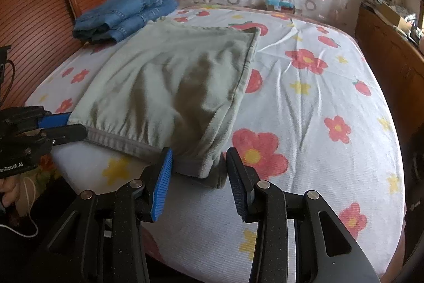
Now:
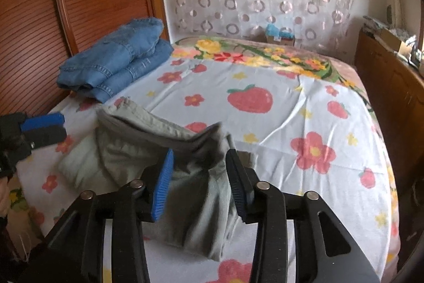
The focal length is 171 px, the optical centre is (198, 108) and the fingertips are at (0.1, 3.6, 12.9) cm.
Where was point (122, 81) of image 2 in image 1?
[135, 24]
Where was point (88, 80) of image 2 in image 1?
[106, 21]
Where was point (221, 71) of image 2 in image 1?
[221, 14]
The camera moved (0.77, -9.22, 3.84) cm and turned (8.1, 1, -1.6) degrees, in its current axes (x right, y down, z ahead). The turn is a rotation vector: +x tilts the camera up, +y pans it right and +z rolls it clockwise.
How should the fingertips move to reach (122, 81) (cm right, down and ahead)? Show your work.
In image 1: (135, 24)
Lens distortion: too large to triangulate
Depth ~ 32.3 cm
Right of the camera ~ -15.6 cm
Down from the camera ~ -5.6 cm
From the fingertips = (right, down, depth) - fingertips = (-15.6, -5.6, 32.3) - (0.1, 3.6, 12.9) = (-15.7, -9.2, 19.4) cm
Would closing now pinch that exact spot? no
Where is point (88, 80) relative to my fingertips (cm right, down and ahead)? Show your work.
In image 1: (106, 21)
Lens distortion: too large to triangulate
Depth ~ 25.9 cm
Right of the camera ~ -19.9 cm
Down from the camera ~ -5.0 cm
From the fingertips = (right, down, depth) - fingertips = (-19.9, -5.0, 25.9) - (0.1, 3.6, 12.9) = (-20.0, -8.6, 13.0) cm
Would closing now pinch that exact spot? no
